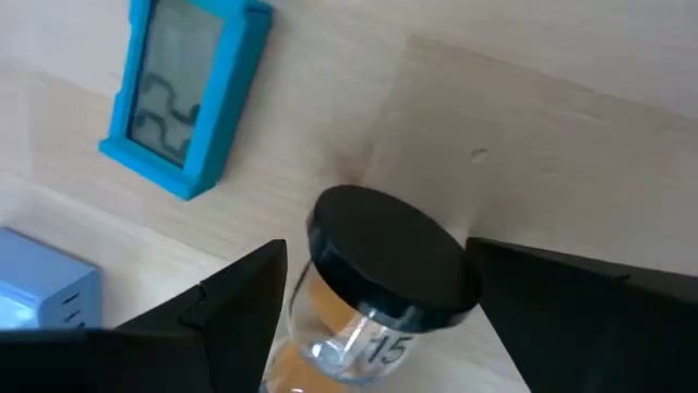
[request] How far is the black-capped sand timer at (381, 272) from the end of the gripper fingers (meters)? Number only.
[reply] 0.03
